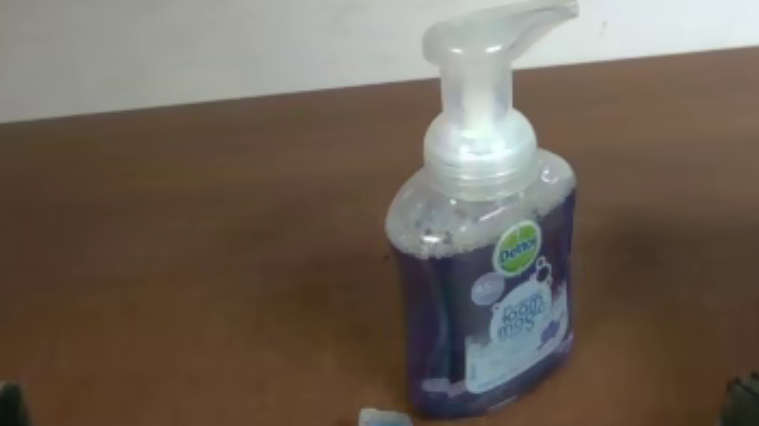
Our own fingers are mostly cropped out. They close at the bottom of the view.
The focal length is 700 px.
How far ahead of the fingertips is the purple soap pump bottle, measured along the gripper's pointing direction (inches)? Tell me briefly.
I'd say 6.0 inches.
Tell me the sideways distance I'd have to cover to line up with the purple soap pump bottle. (in inches) Tell me briefly.
Maybe 1.5 inches right.
